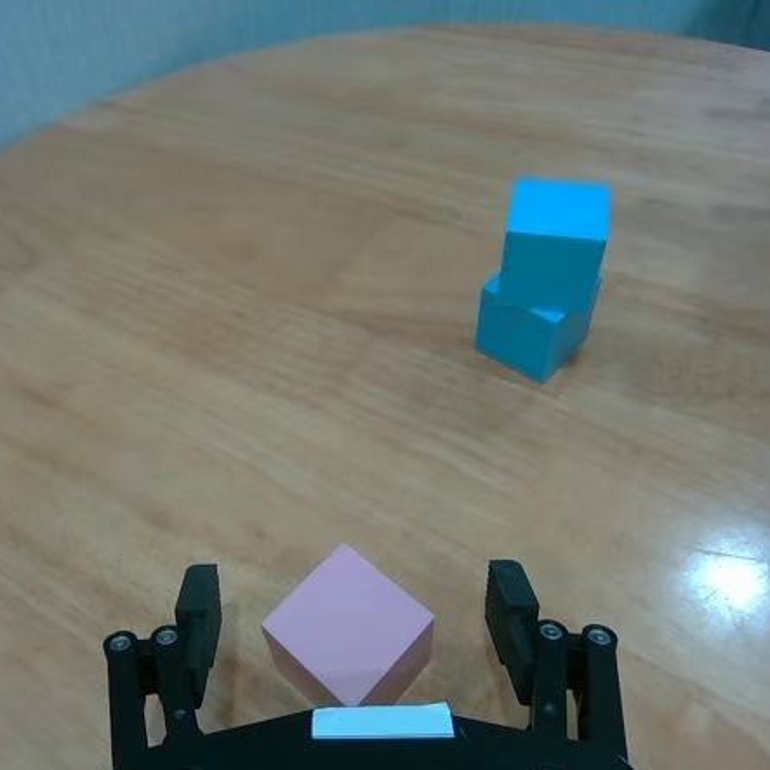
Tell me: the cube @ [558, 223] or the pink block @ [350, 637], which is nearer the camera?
pink block
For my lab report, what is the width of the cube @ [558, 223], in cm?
2.9
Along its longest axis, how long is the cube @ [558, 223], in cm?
4.1
